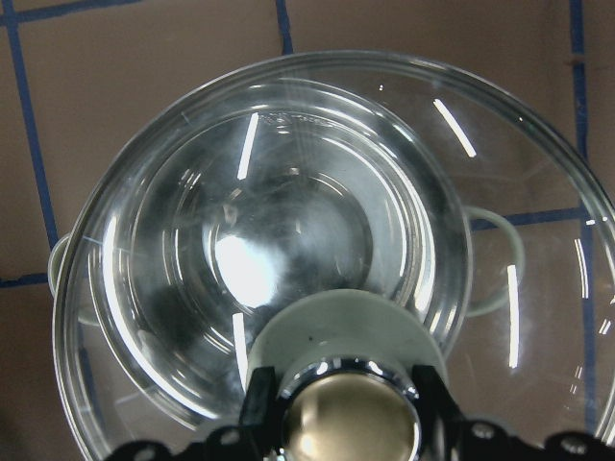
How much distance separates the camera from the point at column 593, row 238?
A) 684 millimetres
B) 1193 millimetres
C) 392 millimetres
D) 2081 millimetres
C
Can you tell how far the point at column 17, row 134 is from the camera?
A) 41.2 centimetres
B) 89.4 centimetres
A
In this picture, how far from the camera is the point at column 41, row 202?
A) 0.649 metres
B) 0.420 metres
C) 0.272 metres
B
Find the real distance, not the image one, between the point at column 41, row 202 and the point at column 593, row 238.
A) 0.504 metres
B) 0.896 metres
A
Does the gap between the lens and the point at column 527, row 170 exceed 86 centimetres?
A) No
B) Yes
A
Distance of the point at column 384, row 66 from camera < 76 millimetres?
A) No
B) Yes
A
